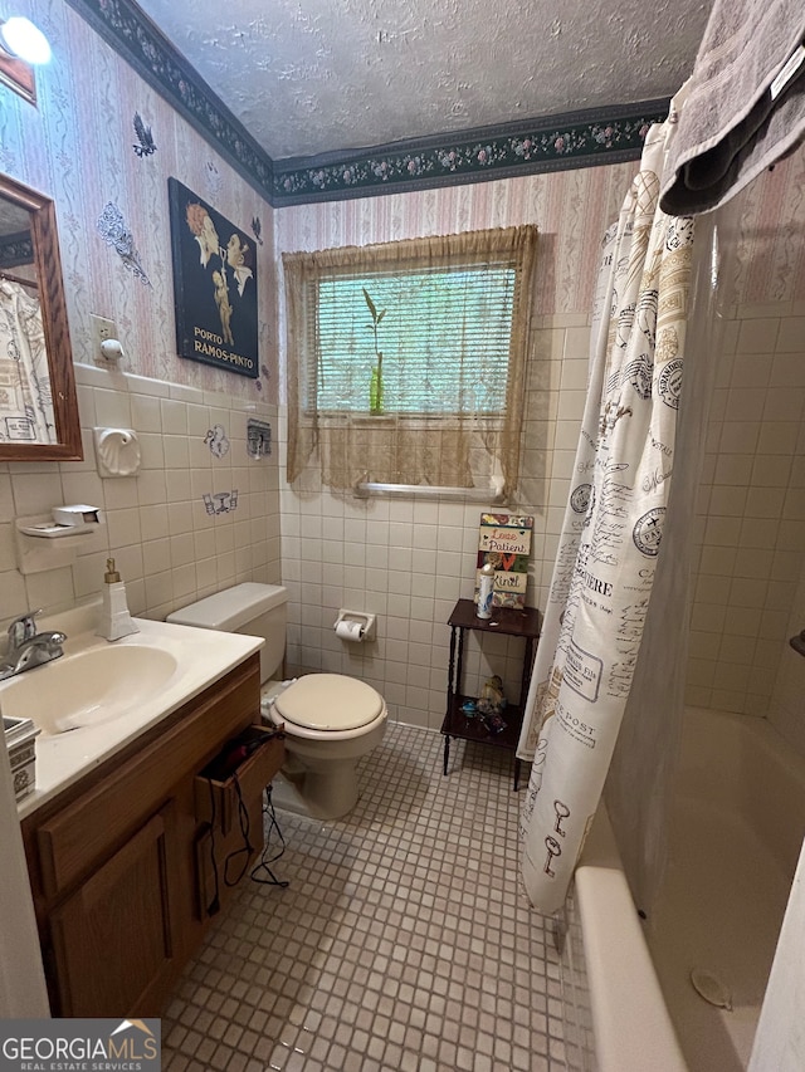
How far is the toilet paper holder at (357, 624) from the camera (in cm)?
206.1
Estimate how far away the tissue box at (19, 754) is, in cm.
62.7
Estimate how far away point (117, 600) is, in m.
1.165
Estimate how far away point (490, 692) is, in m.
1.877
